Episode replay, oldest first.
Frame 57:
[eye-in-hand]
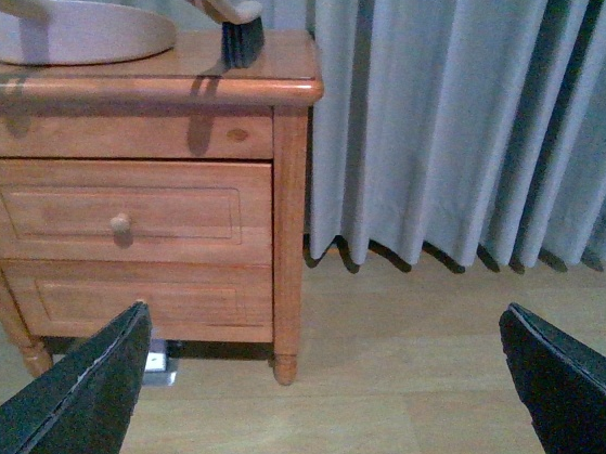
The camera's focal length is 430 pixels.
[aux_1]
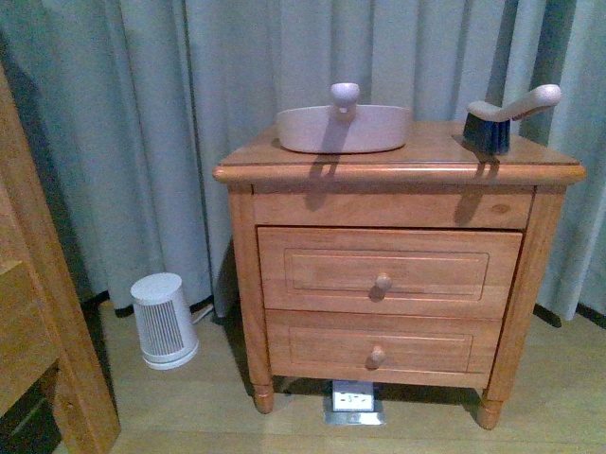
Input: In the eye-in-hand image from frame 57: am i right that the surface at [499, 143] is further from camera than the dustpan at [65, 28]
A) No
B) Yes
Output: B) Yes
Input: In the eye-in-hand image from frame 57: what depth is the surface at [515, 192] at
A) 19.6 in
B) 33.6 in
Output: B) 33.6 in
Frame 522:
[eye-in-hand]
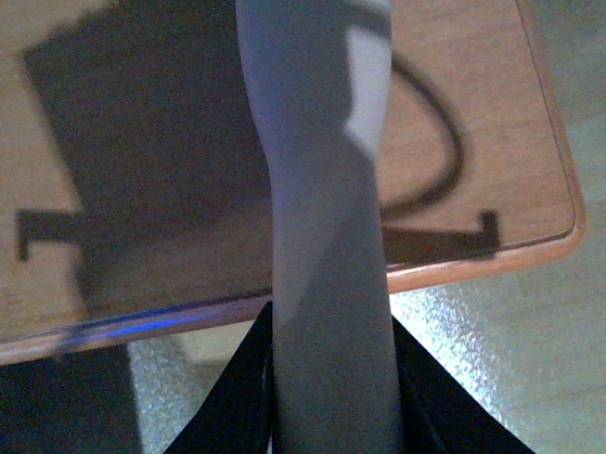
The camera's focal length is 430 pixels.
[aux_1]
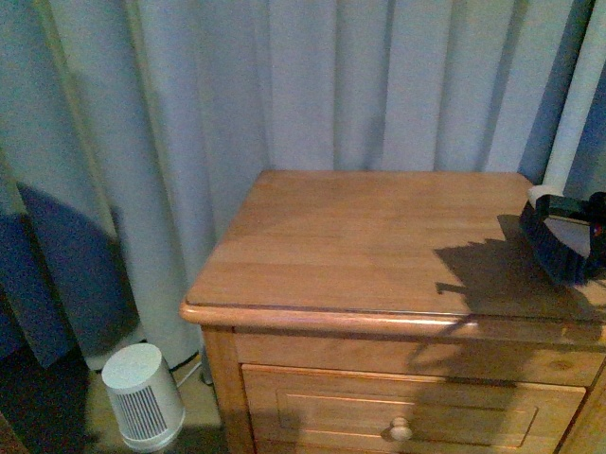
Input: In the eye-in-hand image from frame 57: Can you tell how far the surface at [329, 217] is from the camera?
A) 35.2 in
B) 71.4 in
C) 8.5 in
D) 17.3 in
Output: A) 35.2 in
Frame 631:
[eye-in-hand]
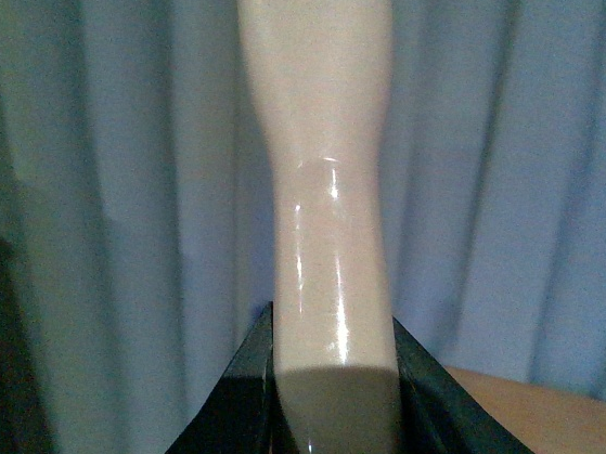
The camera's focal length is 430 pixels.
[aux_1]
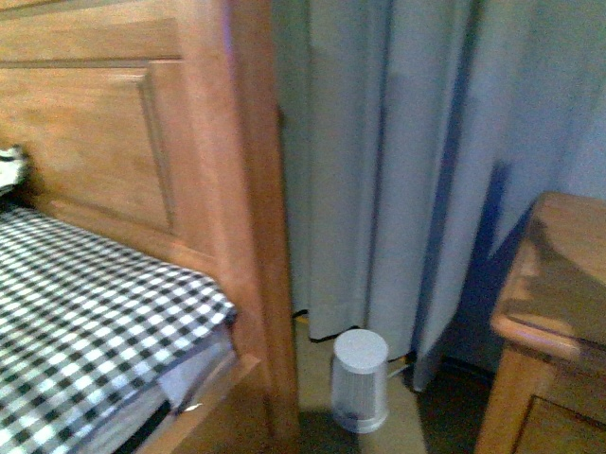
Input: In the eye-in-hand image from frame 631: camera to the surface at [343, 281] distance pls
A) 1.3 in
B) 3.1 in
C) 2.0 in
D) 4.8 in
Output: B) 3.1 in
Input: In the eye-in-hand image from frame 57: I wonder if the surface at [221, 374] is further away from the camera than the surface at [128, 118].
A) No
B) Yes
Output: B) Yes
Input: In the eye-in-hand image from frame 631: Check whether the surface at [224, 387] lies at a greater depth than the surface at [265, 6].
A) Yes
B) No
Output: B) No
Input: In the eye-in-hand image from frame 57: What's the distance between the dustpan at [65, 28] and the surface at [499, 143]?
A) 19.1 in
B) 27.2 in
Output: B) 27.2 in
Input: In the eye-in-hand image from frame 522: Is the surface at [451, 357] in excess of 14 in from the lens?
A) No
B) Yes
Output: B) Yes
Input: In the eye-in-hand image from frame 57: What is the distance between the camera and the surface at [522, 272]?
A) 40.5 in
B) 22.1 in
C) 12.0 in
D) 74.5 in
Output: A) 40.5 in
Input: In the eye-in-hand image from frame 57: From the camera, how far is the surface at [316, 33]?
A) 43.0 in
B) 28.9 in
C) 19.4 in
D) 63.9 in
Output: B) 28.9 in
